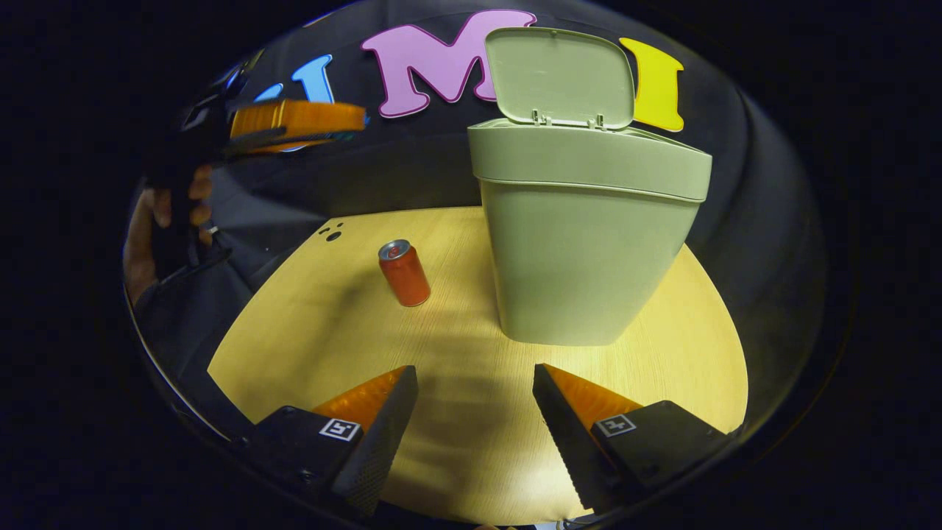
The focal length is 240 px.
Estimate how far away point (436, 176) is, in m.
0.550
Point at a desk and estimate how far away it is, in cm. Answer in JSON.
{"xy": [456, 434], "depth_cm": 21.8}
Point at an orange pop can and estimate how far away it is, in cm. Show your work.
Pixel: (404, 272)
Opposite edges: (387, 280), (422, 266)
Span in pixels = sqrt((422 - 387)^2 + (280 - 266)^2) = 38 px
True span: about 6.0 cm
Distance = focal length * true span / span in pixels = 240 * 6.0 / 38 = 37.9 cm
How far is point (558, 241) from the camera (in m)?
0.172
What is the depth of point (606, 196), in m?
0.131
